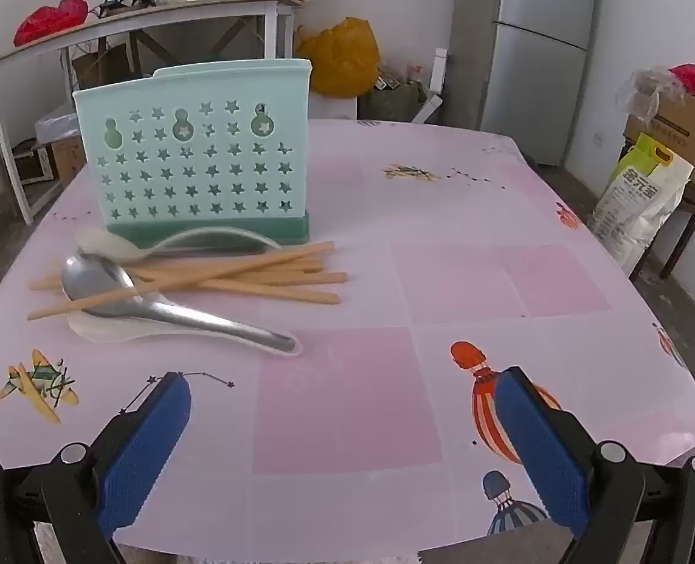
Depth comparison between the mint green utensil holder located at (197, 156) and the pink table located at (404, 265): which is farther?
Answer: The pink table.
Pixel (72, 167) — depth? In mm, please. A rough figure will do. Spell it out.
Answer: One thousand one hundred nine millimetres.
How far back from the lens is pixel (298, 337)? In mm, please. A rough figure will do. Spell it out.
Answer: Two hundred twenty-eight millimetres.
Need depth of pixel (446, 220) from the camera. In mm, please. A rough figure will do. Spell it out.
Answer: Three hundred fifty millimetres.
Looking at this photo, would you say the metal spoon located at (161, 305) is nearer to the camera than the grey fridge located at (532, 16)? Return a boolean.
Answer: True
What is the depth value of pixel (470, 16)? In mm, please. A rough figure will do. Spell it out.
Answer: One thousand five hundred fifty-four millimetres.
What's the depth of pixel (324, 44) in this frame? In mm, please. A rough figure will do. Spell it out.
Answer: One thousand four hundred eighty-nine millimetres.
